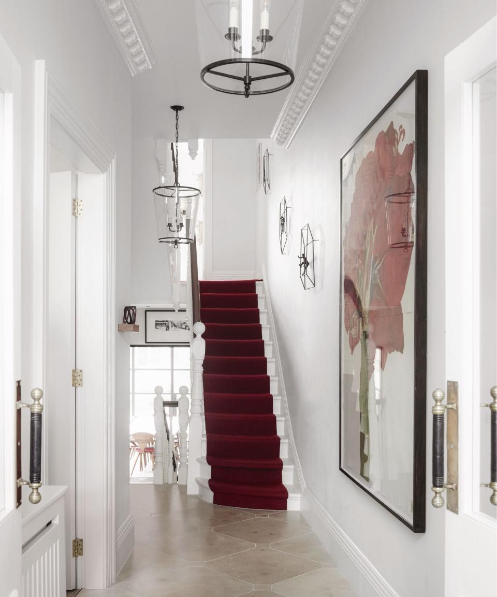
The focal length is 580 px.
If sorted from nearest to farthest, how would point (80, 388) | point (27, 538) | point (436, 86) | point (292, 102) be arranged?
point (27, 538) → point (436, 86) → point (80, 388) → point (292, 102)

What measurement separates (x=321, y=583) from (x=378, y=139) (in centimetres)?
241

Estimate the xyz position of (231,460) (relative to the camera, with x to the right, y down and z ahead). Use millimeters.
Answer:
(-146, 1400, 5062)

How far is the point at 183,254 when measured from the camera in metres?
10.1

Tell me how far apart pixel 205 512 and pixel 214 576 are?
1.22m

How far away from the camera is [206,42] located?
1.80 m

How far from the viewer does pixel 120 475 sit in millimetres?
3588

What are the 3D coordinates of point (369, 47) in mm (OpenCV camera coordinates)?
(643, -1334, 3111)

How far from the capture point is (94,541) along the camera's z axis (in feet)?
10.5

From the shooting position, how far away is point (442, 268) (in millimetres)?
2162

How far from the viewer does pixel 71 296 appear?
10.6 feet

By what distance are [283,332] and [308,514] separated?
2.22m

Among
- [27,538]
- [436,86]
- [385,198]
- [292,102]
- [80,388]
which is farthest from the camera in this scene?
[292,102]

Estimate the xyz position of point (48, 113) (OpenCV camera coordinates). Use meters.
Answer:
(-0.78, -0.72, 2.28)

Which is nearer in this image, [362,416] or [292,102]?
[362,416]

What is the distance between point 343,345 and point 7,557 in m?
2.23

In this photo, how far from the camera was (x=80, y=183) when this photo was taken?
10.8 feet

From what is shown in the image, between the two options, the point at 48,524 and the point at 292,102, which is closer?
the point at 48,524

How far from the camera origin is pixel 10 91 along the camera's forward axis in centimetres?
158

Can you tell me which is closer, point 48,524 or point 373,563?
point 48,524

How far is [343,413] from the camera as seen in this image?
3354mm

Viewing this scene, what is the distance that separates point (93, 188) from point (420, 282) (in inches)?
75.4

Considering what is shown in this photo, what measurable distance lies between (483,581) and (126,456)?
2760 millimetres
